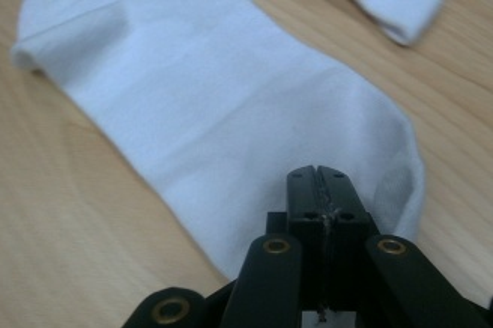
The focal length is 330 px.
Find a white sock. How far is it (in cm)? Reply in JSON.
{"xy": [221, 104], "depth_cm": 11.2}
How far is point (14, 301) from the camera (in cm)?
10.6
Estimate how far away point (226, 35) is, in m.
0.136
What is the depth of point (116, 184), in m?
0.119
